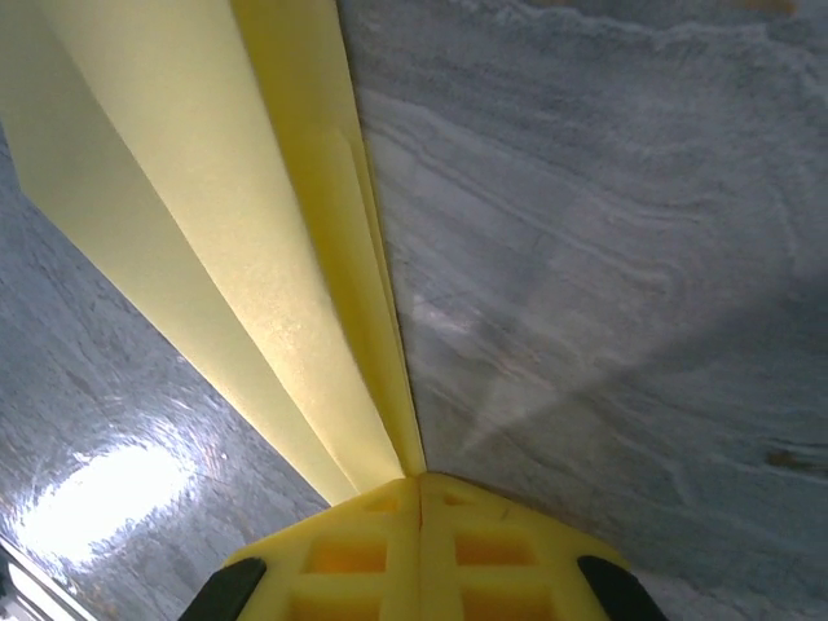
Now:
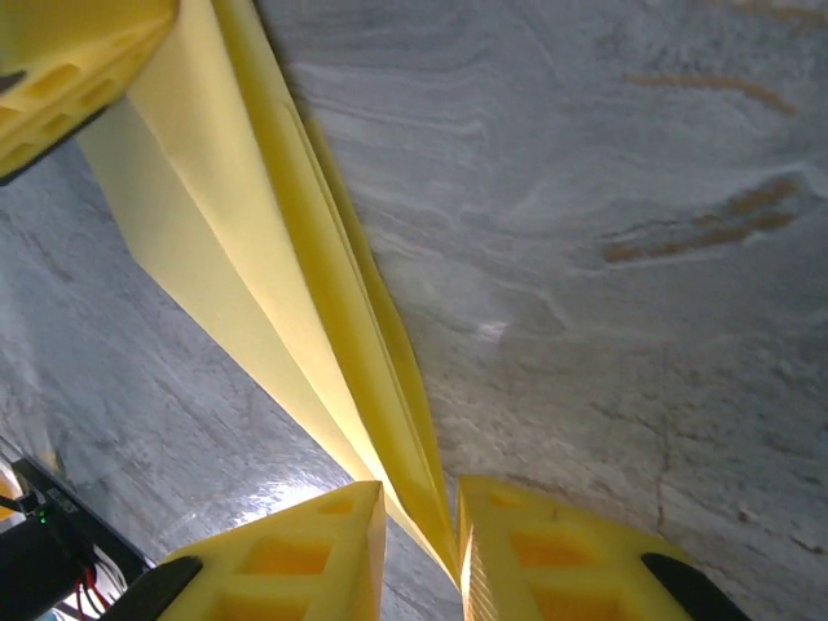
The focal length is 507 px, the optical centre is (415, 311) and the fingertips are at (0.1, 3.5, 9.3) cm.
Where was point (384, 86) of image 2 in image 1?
[545, 185]
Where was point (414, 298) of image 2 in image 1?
[495, 415]
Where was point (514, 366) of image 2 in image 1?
[601, 516]
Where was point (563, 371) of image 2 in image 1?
[660, 538]
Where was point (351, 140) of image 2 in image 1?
[469, 225]
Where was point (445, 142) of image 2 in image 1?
[608, 279]
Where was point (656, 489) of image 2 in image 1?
out of view
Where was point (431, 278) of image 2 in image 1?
[527, 404]
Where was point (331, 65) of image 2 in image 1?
[472, 129]
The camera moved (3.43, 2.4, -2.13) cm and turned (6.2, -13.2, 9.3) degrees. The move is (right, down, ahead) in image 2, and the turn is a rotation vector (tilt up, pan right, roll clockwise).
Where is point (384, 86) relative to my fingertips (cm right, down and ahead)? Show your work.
Match in image 1: (545, 185)
Lens distortion: small
Without the rotation = (545, 185) rotated by (-6.2, 13.2, -9.3) degrees = (654, 203)
Disparity in x = 654 − 384 = 270 px
Pixels from centre = 654 − 415 = 239 px
Depth = (focal length × move right − pixels from centre × move ahead) / disparity = (507 × 3.43 − 239 × (-2.13)) / 270 = (1739.01 − (-509.07)) / 270 = 2248.08 / 270 = 8.3 cm
Right of the camera = (x − centre x) × depth / focal length = (384 − 415) × 8.3 / 507 = -0.5 cm
Down from the camera = (y − centre y) × depth / focal length = (86 − 311) × 8.3 / 507 = -3.7 cm
From the fingertips = (right, down, depth) − fingertips = (-0.5, -3.7, 8.3) − (0.1, 3.5, 9.3) = (-0.6, -7.2, -1.0) cm
If I closed now, would that point be between the fingertips? no
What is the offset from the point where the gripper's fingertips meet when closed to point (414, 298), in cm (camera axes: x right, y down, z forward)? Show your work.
Match in image 1: (495, 415)
Lens distortion: small
Without the rotation = (495, 415) rotated by (-6.2, 13.2, -9.3) degrees = (648, 457)
Disparity in x = 648 − 414 = 234 px
Pixels from centre = 648 − 415 = 233 px
Depth = (focal length × move right − pixels from centre × move ahead) / disparity = (507 × 3.43 − 233 × (-2.13)) / 234 = (1739.01 − (-496.29)) / 234 = 2235.3 / 234 = 9.6 cm
Right of the camera = (x − centre x) × depth / focal length = (414 − 415) × 9.6 / 507 = 0.0 cm
Down from the camera = (y − centre y) × depth / focal length = (298 − 311) × 9.6 / 507 = -0.2 cm
From the fingertips = (right, down, depth) − fingertips = (0.0, -0.2, 9.6) − (0.1, 3.5, 9.3) = (-0.1, -3.7, 0.3) cm
If I closed now, would that point be between the fingertips? no
